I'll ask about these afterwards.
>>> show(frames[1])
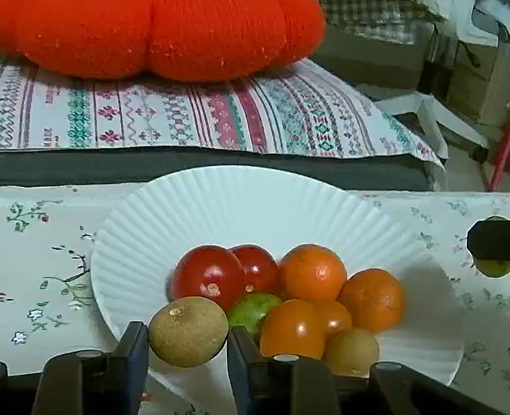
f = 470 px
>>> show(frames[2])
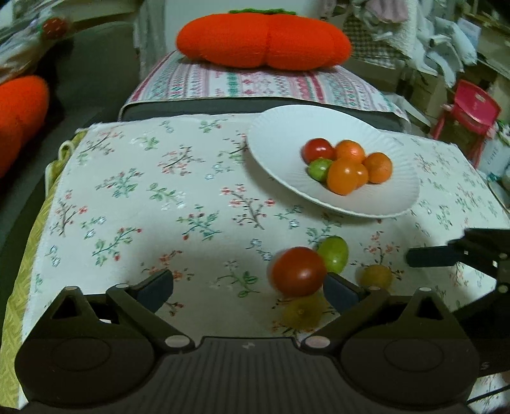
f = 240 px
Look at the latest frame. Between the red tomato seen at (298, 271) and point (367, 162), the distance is 162 millimeters.
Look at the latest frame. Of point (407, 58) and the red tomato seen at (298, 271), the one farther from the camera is point (407, 58).
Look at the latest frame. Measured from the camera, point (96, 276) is 172 millimeters away.
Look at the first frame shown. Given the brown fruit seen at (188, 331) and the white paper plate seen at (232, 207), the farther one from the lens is the white paper plate.
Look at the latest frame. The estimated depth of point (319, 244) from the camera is 210 millimeters.
